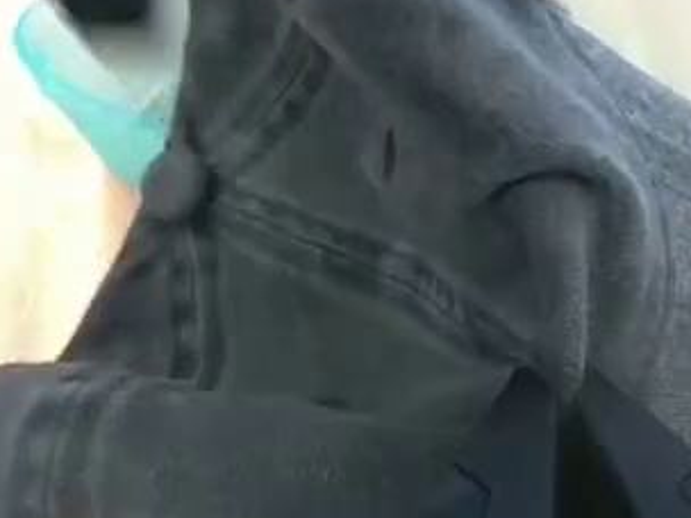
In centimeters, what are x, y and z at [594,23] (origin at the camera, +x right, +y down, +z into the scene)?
(12.7, -12.1, 36.1)

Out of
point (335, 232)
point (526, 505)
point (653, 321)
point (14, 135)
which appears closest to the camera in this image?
point (526, 505)

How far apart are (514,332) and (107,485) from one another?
66 mm

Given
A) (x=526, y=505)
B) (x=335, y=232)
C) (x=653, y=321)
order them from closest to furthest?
1. (x=526, y=505)
2. (x=653, y=321)
3. (x=335, y=232)

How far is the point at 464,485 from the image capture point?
68 millimetres

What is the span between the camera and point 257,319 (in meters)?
0.147

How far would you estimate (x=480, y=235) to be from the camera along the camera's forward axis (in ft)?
0.393

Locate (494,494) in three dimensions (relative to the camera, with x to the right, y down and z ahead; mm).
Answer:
(14, 22, 66)

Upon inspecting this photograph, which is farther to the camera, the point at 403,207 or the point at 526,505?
the point at 403,207

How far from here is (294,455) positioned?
4.52 inches

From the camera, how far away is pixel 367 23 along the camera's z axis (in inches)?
5.12

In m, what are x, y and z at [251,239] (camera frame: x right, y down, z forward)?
(-0.018, -0.004, 0.152)

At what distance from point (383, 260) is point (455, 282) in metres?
0.016

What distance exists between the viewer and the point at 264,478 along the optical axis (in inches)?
4.44

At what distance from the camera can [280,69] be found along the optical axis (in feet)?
0.494

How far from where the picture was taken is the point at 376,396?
13.0cm

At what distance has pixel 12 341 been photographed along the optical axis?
28.3 cm

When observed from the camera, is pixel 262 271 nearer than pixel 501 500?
No

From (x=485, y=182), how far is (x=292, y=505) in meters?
0.058

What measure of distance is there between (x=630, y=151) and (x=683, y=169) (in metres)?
0.011

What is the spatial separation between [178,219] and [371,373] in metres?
0.055

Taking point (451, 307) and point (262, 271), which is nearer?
point (451, 307)

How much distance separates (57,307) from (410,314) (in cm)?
19.5
